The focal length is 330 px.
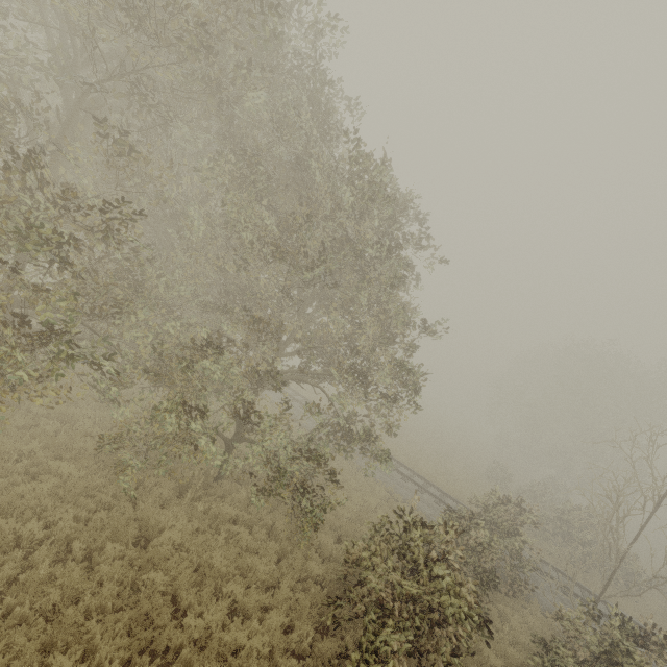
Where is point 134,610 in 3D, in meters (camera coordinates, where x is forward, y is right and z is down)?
(6.53, -3.89, 5.42)

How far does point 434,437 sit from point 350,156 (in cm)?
3420

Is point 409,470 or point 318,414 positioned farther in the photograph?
point 409,470

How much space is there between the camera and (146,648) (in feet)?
20.5

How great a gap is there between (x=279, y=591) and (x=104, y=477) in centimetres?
572

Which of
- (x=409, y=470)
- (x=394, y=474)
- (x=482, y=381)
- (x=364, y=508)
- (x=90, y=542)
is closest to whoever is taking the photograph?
(x=90, y=542)

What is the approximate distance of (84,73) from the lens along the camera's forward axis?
32.7 ft

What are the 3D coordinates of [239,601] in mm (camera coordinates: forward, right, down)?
(7648, -2163, 6155)

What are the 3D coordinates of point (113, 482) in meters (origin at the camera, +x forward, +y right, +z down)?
(9.37, -6.19, 4.17)

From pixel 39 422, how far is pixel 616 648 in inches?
675

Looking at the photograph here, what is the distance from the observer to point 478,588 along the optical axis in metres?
10.8

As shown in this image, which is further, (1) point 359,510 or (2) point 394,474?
(2) point 394,474

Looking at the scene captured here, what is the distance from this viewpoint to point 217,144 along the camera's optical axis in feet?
29.5

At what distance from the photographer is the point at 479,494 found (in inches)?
953

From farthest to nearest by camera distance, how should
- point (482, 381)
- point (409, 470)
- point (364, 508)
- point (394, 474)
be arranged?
point (482, 381), point (409, 470), point (394, 474), point (364, 508)

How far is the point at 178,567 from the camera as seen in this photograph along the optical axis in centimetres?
759

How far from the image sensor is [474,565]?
12.0 meters

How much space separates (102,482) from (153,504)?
1512mm

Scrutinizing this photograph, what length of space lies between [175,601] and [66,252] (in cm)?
817

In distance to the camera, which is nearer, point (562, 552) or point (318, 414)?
point (318, 414)

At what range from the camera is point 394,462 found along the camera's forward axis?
824 inches
